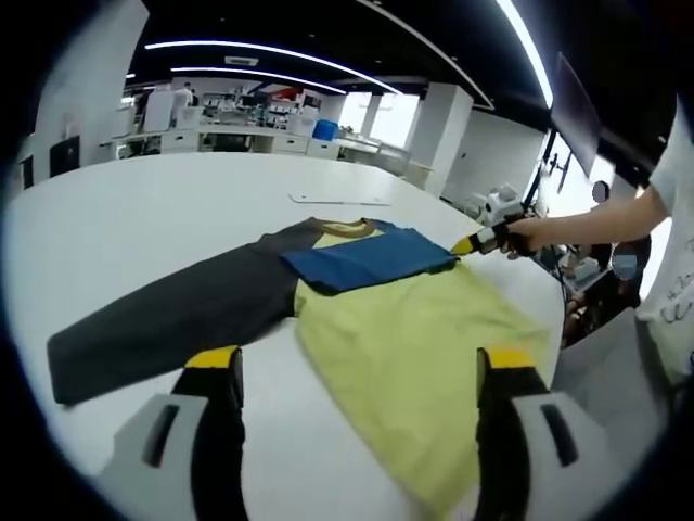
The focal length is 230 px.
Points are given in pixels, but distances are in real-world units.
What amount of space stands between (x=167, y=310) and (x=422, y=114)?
16.605ft

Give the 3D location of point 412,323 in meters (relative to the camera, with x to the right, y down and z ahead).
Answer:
(0.065, 0.081, 0.255)

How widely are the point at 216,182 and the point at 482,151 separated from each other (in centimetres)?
536.3

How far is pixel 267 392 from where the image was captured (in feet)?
0.478

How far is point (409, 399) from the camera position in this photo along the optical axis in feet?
0.555

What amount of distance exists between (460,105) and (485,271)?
4644mm

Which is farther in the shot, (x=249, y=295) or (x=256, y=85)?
(x=256, y=85)

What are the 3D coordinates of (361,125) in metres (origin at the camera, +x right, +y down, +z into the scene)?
(0.139, -3.900, 6.107)

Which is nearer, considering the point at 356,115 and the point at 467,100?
the point at 467,100

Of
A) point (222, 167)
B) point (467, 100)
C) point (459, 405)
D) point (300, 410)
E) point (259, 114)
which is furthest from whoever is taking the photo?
point (259, 114)

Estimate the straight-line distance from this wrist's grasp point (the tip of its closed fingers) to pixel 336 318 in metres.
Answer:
0.108

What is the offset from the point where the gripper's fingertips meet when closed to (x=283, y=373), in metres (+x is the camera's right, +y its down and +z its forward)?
(-0.058, 0.048, 0.041)

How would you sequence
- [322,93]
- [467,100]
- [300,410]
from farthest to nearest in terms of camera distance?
[322,93] > [467,100] > [300,410]

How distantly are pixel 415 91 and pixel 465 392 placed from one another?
21.124ft

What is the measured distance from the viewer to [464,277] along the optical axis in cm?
39.6

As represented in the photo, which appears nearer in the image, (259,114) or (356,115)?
(259,114)

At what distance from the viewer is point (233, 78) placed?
4456 mm

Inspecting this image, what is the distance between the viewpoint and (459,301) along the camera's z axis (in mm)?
322

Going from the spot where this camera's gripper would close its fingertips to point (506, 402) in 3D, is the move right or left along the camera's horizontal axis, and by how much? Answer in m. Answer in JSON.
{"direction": "right", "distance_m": 0.056}

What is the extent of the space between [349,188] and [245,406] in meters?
0.667

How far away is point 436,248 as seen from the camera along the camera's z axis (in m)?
0.458

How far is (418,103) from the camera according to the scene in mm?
4823

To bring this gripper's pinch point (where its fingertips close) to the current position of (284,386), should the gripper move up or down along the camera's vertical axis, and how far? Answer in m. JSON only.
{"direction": "down", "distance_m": 0.055}

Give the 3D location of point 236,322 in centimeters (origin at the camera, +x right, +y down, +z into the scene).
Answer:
(-11.5, 6.5, 19.1)

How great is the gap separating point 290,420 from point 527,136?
5503 millimetres

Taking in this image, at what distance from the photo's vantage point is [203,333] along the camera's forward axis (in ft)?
0.545

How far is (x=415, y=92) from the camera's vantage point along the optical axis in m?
4.776
